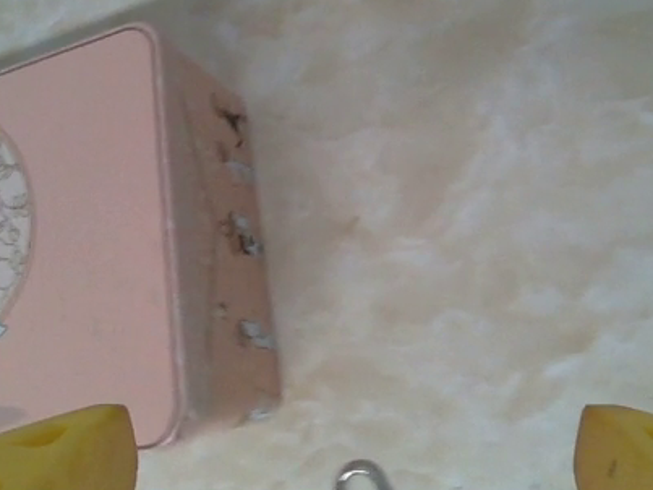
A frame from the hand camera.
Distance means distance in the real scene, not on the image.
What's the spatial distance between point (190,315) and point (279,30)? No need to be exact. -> roughly 0.18 m
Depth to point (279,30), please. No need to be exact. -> Around 0.35 m.
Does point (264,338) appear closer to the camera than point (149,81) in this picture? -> no
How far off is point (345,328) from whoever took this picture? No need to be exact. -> 0.31 m or so.
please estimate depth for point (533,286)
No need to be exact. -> I'd estimate 0.28 m.
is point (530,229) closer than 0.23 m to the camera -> no
